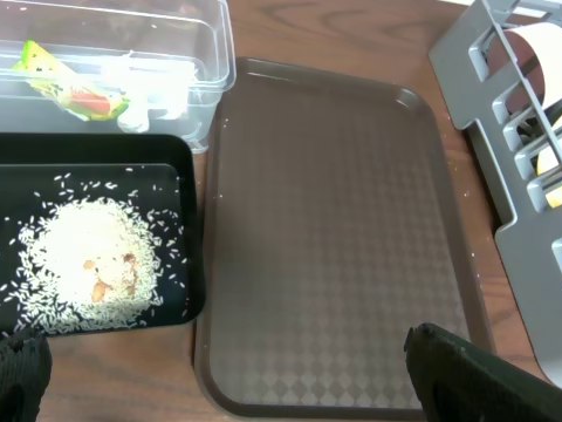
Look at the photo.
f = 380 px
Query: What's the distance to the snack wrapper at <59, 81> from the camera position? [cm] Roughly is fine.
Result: 32 cm.
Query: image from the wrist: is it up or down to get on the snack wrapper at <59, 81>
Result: Up.
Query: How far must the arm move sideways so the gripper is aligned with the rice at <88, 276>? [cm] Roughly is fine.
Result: Left: 12 cm.
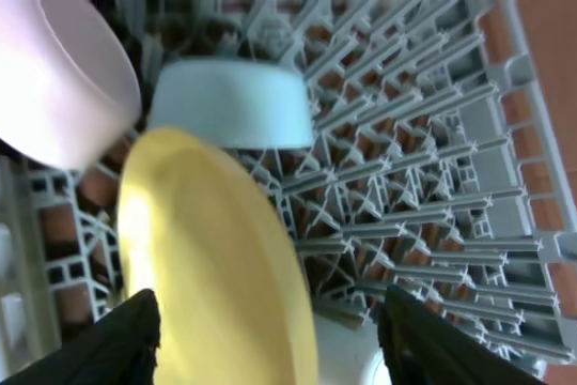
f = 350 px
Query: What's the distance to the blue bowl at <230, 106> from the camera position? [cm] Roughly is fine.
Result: 20 cm.
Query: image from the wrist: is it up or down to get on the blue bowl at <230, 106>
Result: Up.
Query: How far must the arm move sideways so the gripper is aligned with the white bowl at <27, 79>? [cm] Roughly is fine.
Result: Left: 11 cm.
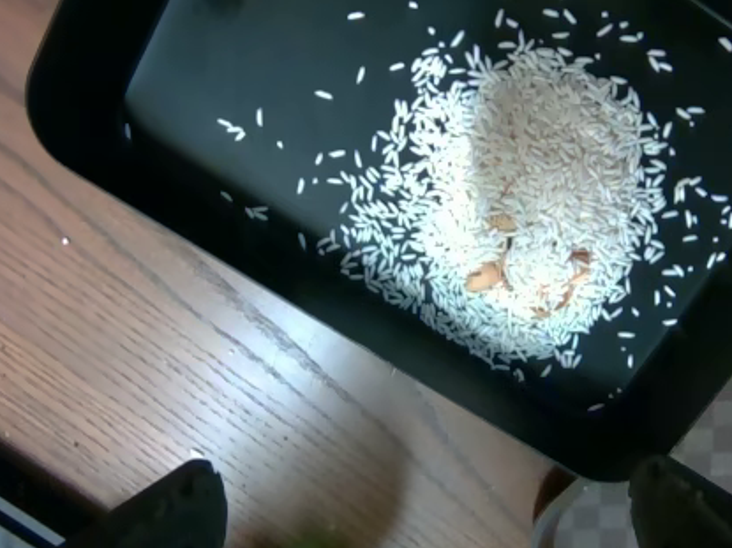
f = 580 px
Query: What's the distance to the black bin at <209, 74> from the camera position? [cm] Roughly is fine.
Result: 23 cm.
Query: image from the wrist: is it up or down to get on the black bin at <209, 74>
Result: Up.
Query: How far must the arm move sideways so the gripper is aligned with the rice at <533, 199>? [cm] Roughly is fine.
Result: Right: 5 cm.
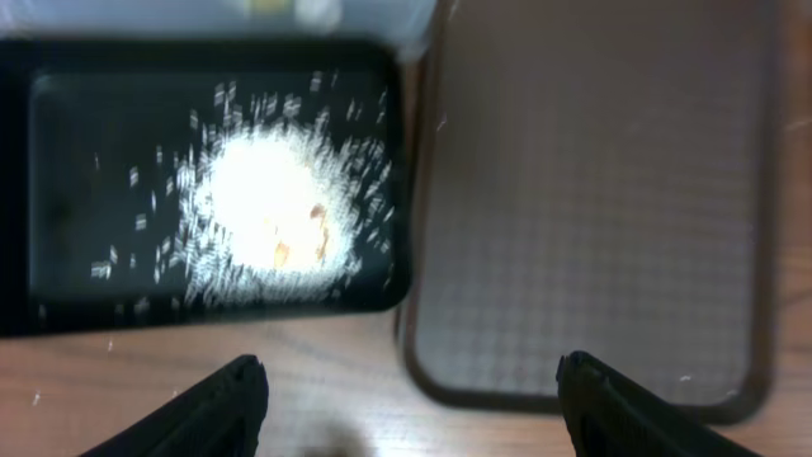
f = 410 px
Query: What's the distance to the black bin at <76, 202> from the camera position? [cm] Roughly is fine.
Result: 28 cm.
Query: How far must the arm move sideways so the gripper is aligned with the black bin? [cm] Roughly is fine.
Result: Left: 23 cm.
